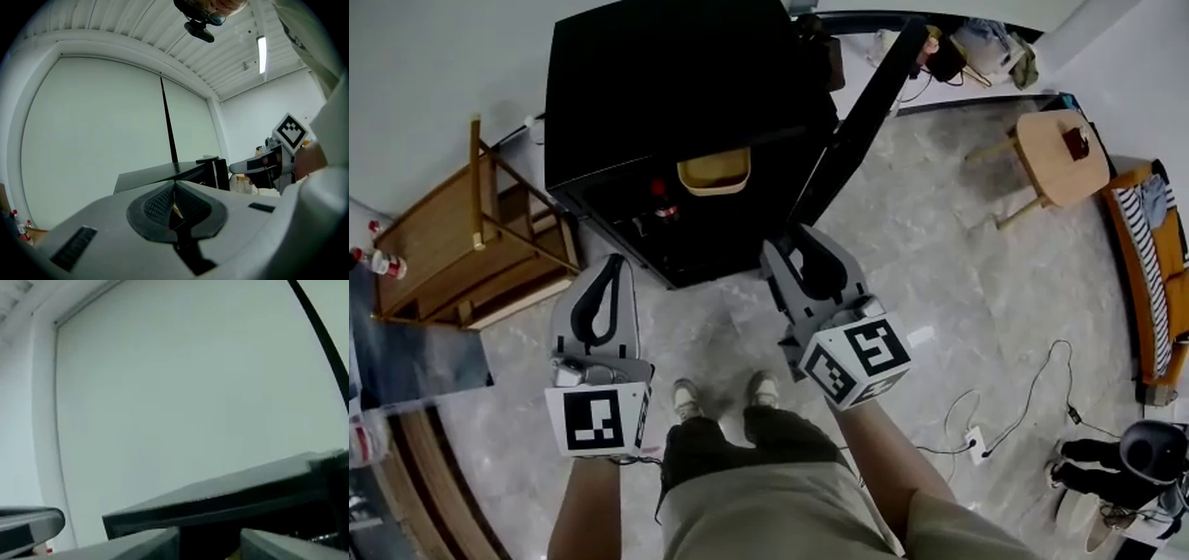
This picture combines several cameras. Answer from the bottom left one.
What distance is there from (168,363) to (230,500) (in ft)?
3.23

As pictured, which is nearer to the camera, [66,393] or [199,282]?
[199,282]

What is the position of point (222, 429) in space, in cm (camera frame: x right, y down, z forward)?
(23.0, 4.6, 92.2)

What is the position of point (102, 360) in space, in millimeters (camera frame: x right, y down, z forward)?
(-496, -406, 1328)

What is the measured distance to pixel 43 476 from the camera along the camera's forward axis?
122.5 cm

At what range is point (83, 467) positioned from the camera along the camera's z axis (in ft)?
4.14

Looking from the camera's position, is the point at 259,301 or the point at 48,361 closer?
the point at 259,301

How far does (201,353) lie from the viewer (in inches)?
40.54

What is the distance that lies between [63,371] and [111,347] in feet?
1.68

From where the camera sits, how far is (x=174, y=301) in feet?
3.83

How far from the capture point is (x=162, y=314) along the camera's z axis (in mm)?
1183

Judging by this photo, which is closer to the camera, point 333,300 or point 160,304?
point 333,300

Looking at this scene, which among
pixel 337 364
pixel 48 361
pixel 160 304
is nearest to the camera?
pixel 337 364

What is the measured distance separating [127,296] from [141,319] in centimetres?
30.8

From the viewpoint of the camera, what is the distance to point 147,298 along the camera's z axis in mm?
1266

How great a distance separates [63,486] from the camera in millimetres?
1319

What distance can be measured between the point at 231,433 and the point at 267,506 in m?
0.73

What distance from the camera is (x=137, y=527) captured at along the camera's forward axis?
28.3 centimetres

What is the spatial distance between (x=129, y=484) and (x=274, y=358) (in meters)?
1.02

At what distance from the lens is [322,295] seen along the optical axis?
31.00 inches

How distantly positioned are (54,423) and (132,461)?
31.30 inches

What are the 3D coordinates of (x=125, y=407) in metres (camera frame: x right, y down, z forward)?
(-0.296, -0.075, 1.181)

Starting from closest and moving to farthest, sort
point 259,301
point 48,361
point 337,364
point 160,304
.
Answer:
1. point 337,364
2. point 259,301
3. point 160,304
4. point 48,361
